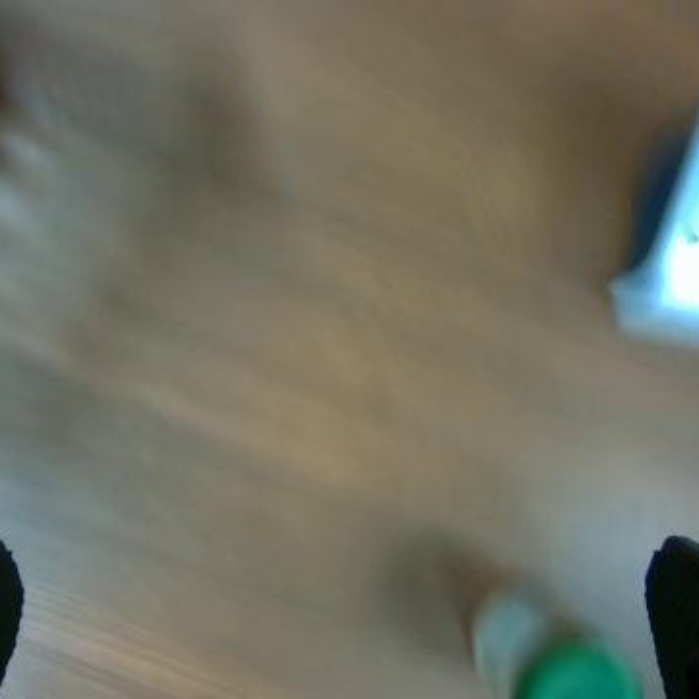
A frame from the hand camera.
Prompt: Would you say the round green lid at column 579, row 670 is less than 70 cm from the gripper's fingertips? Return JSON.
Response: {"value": true}

